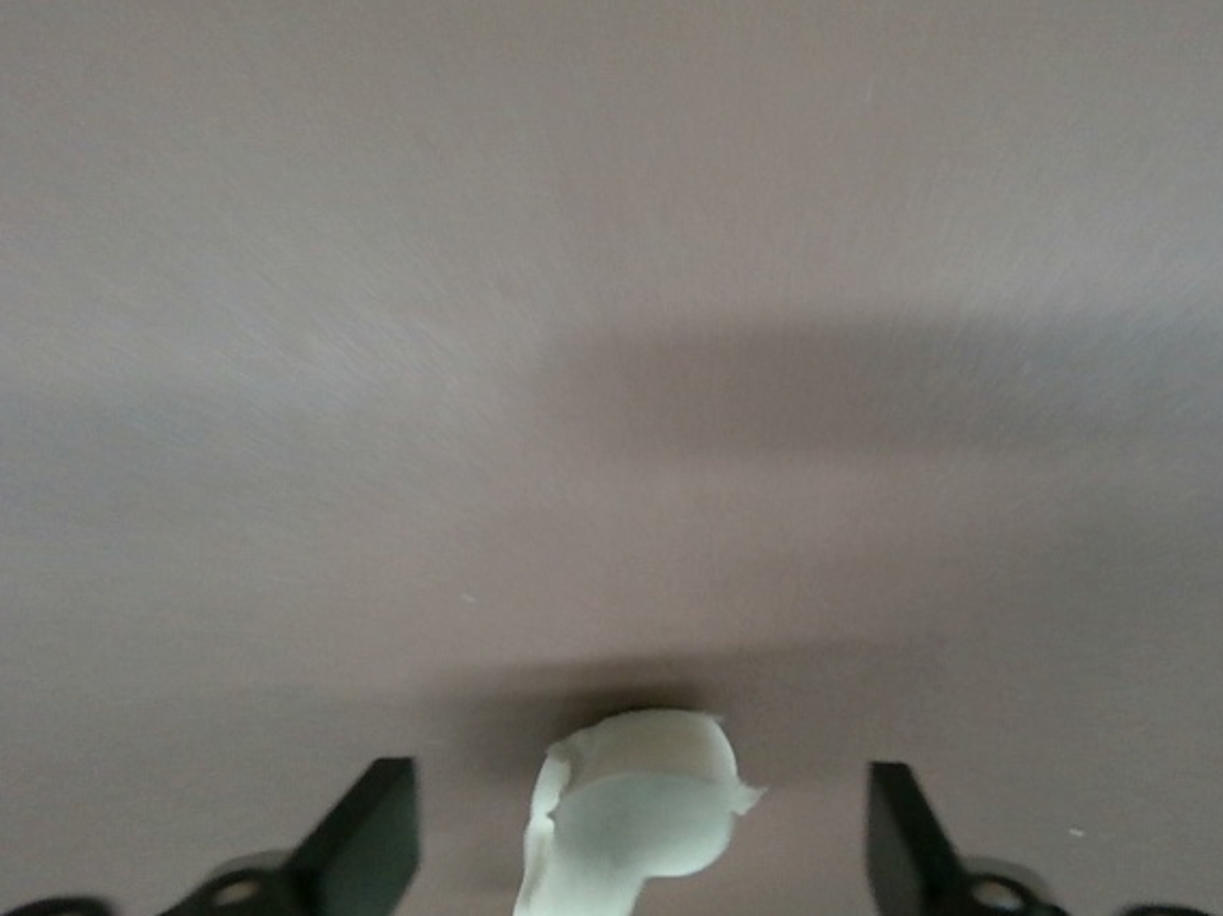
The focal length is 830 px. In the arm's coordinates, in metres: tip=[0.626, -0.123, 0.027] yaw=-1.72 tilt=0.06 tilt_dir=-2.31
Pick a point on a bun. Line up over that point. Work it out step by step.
Bun: at (634, 839)
Spot straight below the gripper: (641, 812)
Gap right in the image ≈ -0.002 m
Gap up in the image ≈ -0.005 m
Image right, in the arm's axes = (cos(yaw), sin(yaw)) = (cos(-1.72), sin(-1.72)) = (-0.149, -0.989)
Image up, in the arm's axes = (-sin(yaw), cos(yaw)) = (0.989, -0.149)
Move = gap right · image right + gap up · image up = -0.002 · (-0.149, -0.989) + (-0.005) · (0.989, -0.149) = (-0.005, 0.003) m
Target = tip + move = (0.626, -0.123) + (-0.005, 0.003) = (0.621, -0.120) m
Length of the move = √((-0.005)² + 0.003²) = 0.006 m
Lined up to begin with (within 0.02 m)? 0.006 < 0.02, so yes
